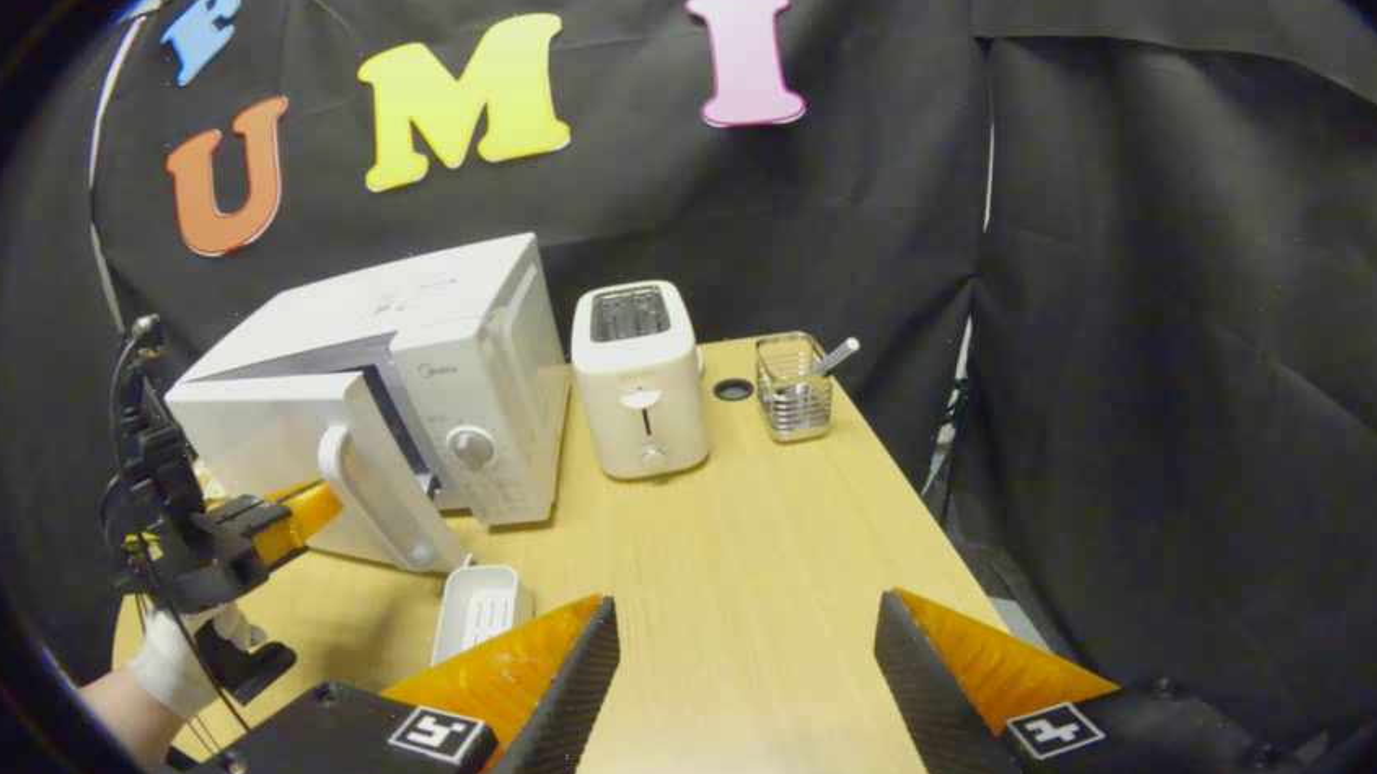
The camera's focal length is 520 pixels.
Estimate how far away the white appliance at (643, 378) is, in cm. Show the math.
Real span: about 12.1 cm
Opposite edges: (579, 390), (701, 368)
Span in the image = sqrt((701 - 579)^2 + (390 - 368)^2) = 124 px
Distance from the camera = focal length * real span / span in the image = 520 * 12.1 / 124 = 50.7 cm
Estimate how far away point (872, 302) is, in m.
0.919
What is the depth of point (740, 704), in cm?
32.4
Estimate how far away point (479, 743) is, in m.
0.063
